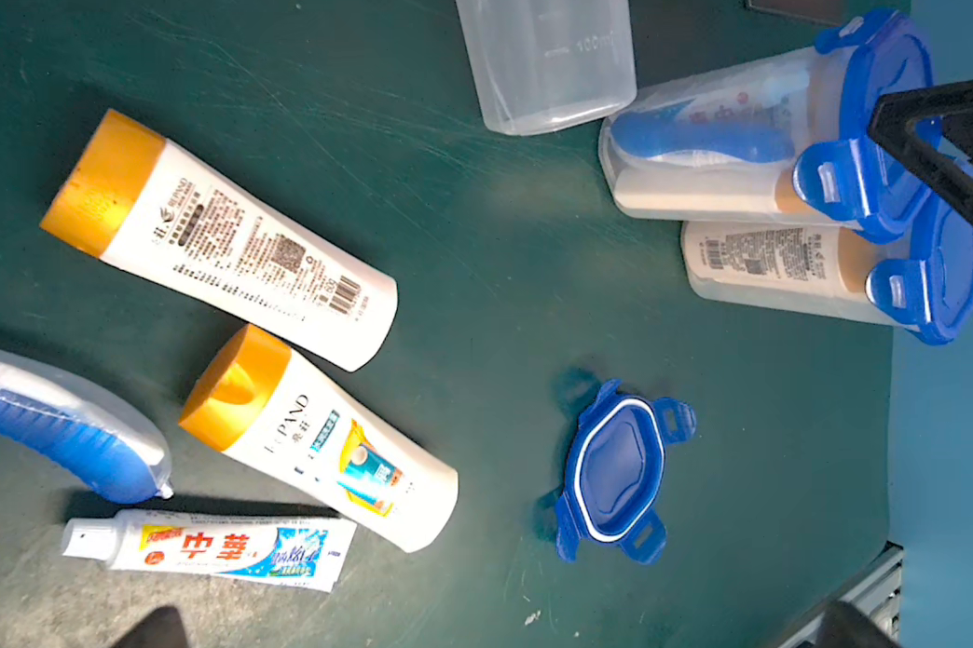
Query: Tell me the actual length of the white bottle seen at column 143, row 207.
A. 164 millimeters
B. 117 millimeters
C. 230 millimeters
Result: B
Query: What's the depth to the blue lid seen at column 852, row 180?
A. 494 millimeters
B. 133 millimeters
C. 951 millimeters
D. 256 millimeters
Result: D
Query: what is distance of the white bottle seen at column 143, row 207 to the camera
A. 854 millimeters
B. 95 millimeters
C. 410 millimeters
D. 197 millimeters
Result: D
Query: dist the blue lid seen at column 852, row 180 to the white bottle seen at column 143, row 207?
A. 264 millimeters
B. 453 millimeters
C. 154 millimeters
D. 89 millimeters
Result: A
